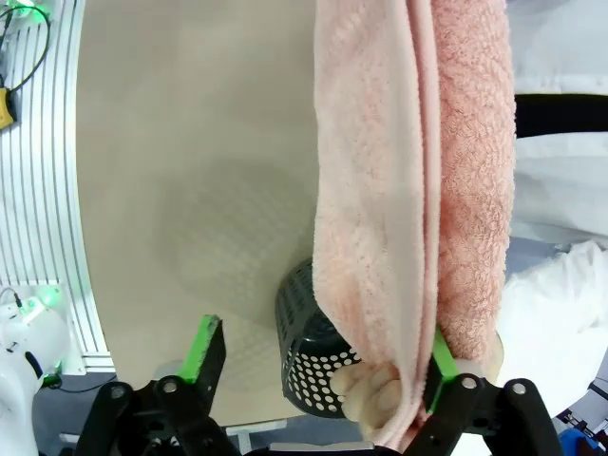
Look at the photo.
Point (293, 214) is 0.0 cm above the tabletop.
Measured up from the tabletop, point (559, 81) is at 30.0 cm.
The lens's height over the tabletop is 55.9 cm.
